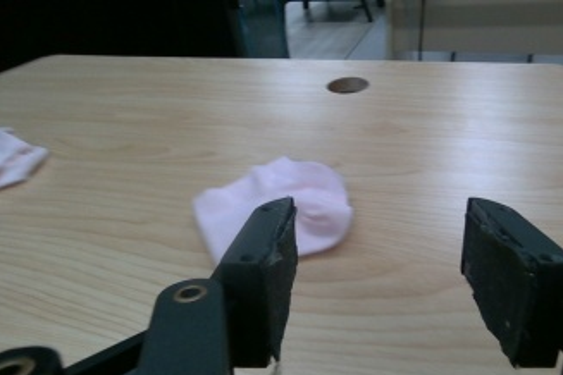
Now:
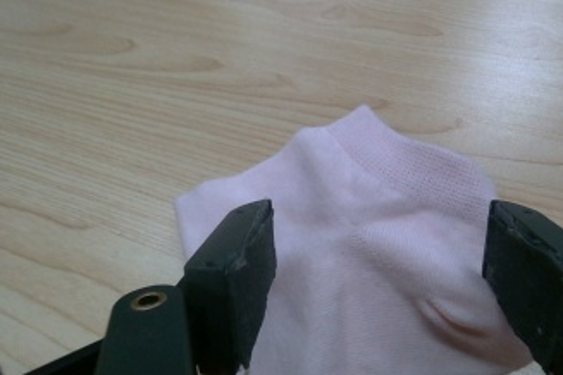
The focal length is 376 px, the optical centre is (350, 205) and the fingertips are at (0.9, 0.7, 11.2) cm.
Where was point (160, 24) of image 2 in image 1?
[182, 139]
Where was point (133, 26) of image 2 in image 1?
[167, 141]
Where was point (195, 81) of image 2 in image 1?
[201, 161]
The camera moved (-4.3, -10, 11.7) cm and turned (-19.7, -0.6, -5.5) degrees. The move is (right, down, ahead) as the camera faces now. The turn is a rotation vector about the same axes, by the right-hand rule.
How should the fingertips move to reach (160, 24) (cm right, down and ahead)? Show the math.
Same point in image 1: (182, 139)
Lens distortion: small
Without the rotation = (182, 139) rotated by (19.7, 0.6, 5.5) degrees = (178, -27)
Parallax in y = -27 - 24 = -51 px
Pixels from centre = -27 - 205 = -232 px
Depth = (focal length * move down - pixels from centre * move ahead) / parallax = (376 * (-10) - (-232) * 11.7) / (-51) = (-3760 - (-2714.4)) / (-51) = -1045.6 / (-51) = 20.5 cm
Right of the camera: about -10.4 cm
Down from the camera: about -10.1 cm
From the fingertips = (right, down, depth) - fingertips = (-10.4, -10.1, 20.5) - (0.9, 0.7, 11.2) = (-11.3, -10.8, 9.3) cm
Between the fingers? no
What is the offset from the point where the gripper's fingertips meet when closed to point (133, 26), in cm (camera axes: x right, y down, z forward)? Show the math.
Same point in image 1: (167, 141)
Lens distortion: small
Without the rotation = (167, 141) rotated by (19.7, 0.6, 5.5) degrees = (161, -26)
Parallax in y = -26 - 26 = -52 px
Pixels from centre = -26 - 205 = -231 px
Depth = (focal length * move down - pixels from centre * move ahead) / parallax = (376 * (-10) - (-231) * 11.7) / (-52) = (-3760 - (-2702.7)) / (-52) = -1057.3 / (-52) = 20.3 cm
Right of the camera: about -11.8 cm
Down from the camera: about -9.9 cm
From the fingertips = (right, down, depth) - fingertips = (-11.8, -9.9, 20.3) - (0.9, 0.7, 11.2) = (-12.7, -10.6, 9.1) cm
Between the fingers? no
